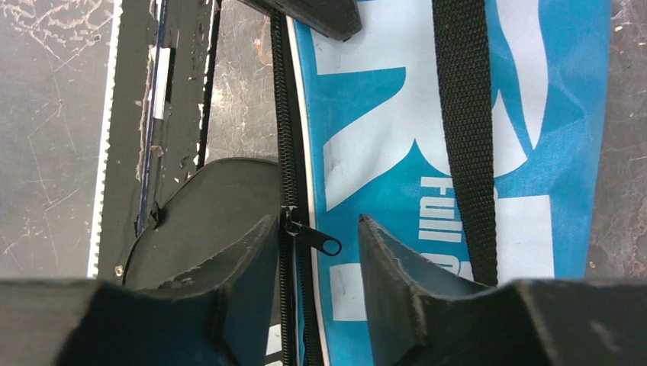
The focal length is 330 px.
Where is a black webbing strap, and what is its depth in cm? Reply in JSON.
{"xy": [459, 15], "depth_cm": 12.7}
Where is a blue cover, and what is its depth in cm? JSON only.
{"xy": [378, 154], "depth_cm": 14.6}
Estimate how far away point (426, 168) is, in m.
0.146
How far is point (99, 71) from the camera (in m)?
0.347
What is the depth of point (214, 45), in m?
0.303
